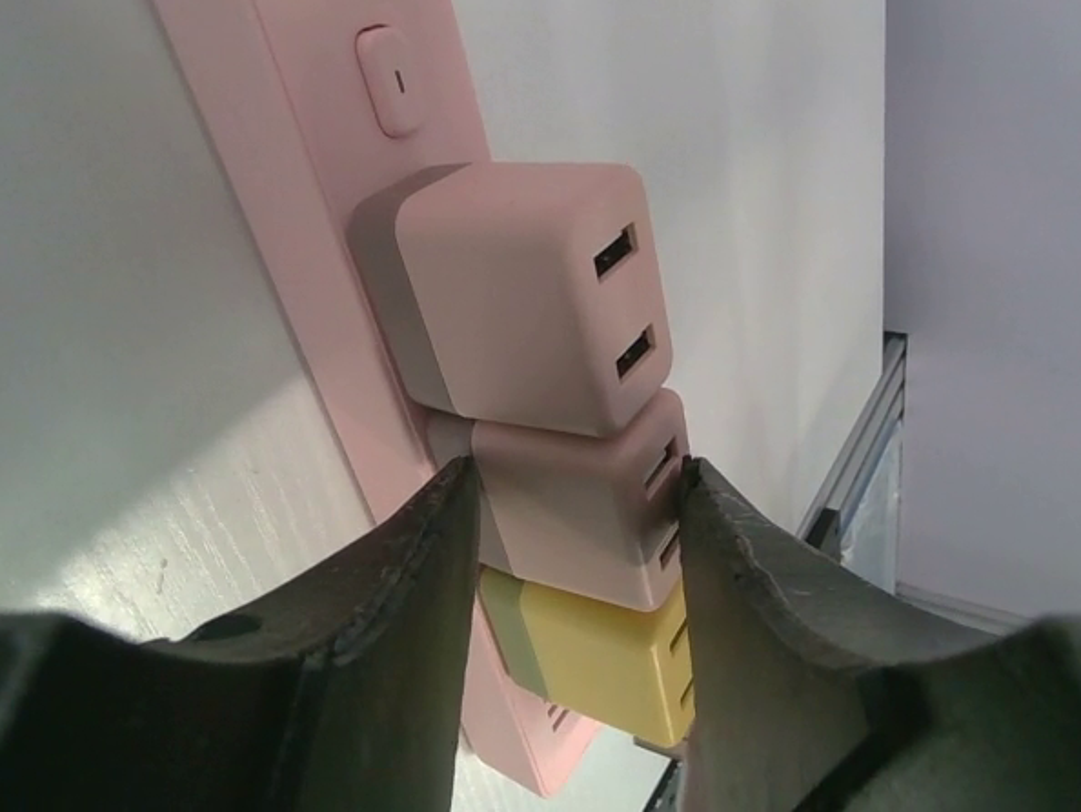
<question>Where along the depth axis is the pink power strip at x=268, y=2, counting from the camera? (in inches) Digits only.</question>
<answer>5</answer>
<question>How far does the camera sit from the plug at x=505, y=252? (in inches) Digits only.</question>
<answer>5</answer>
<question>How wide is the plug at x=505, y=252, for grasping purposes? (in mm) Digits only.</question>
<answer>50</answer>
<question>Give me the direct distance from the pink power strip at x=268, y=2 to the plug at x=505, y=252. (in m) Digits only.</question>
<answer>0.05</answer>
